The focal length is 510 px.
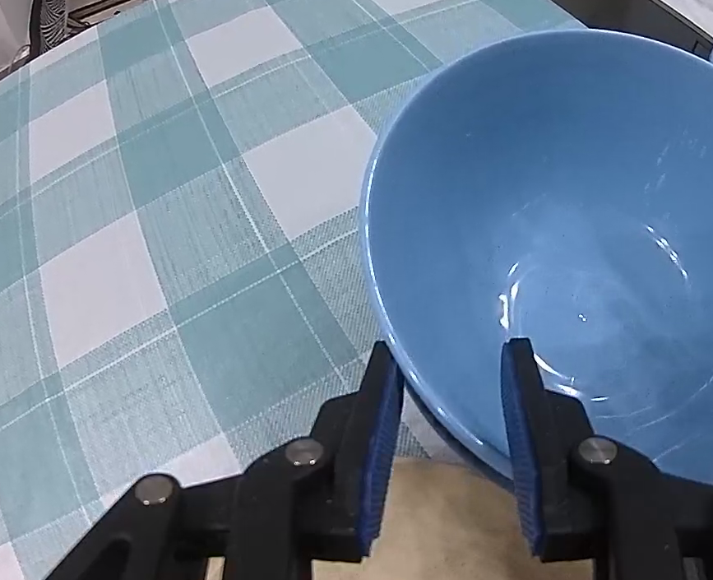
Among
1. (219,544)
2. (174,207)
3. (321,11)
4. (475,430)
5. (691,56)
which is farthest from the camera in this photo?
(321,11)

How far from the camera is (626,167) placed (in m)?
0.180

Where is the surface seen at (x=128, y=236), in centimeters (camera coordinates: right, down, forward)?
(-13.5, -2.7, 27.5)

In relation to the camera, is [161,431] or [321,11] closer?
[161,431]

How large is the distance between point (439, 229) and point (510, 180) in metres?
0.042

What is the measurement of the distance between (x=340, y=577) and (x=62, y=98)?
1.270ft

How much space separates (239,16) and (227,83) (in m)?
0.088

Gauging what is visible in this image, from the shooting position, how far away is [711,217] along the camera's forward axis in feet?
0.542

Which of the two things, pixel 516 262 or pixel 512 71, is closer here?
pixel 512 71

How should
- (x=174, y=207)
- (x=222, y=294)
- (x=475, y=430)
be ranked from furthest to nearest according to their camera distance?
1. (x=174, y=207)
2. (x=222, y=294)
3. (x=475, y=430)

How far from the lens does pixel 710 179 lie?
0.162 metres

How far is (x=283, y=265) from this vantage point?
0.845 ft

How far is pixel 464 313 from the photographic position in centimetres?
16.8

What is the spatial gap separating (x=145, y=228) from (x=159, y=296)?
0.154 feet

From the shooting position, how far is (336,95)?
12.22 inches

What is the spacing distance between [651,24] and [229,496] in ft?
2.375

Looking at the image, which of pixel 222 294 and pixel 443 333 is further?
pixel 222 294

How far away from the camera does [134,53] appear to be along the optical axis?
359mm

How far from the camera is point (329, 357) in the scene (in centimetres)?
23.3

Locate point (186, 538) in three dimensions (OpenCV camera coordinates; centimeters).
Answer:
(-3.0, 4.2, 7.4)

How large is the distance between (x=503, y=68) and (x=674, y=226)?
0.099 metres

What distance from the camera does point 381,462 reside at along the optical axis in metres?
0.091

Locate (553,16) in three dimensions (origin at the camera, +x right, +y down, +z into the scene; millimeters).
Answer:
(151, -219, 338)
